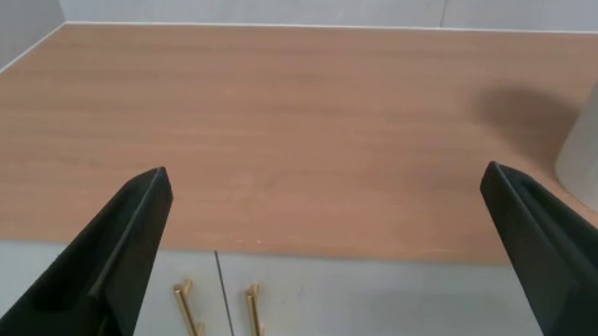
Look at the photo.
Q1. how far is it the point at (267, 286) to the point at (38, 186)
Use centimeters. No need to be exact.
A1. about 28 cm

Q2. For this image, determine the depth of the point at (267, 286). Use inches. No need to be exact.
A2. about 19 in

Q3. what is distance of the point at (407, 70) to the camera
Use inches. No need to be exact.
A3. about 29 in

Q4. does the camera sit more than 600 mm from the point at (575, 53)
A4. yes

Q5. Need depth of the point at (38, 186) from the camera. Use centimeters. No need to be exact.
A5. about 48 cm

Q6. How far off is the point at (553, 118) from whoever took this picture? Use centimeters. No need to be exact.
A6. about 60 cm

